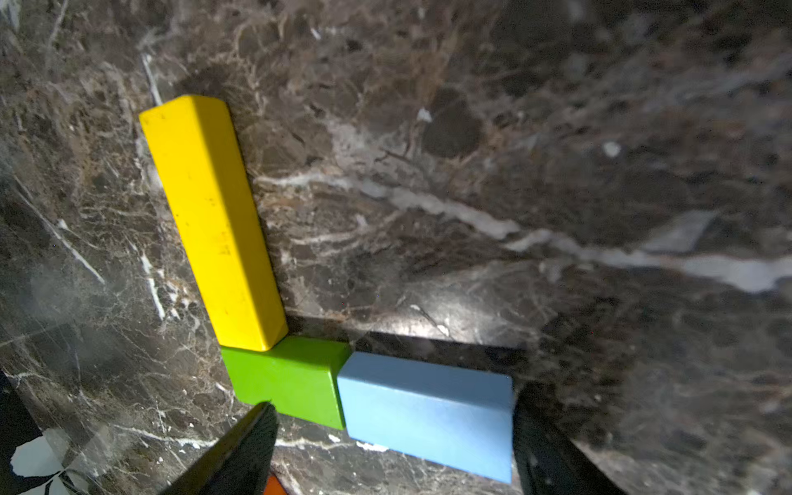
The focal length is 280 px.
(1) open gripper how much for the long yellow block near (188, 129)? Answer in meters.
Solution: 0.032 m.
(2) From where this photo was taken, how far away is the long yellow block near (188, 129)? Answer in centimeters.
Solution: 9.0 cm.
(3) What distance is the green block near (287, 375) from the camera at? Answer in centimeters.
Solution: 11.0 cm.
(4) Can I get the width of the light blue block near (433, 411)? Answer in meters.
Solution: 0.031 m.
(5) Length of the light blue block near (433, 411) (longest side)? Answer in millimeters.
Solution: 58 mm.
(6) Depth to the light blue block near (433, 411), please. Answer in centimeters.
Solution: 8.8 cm.
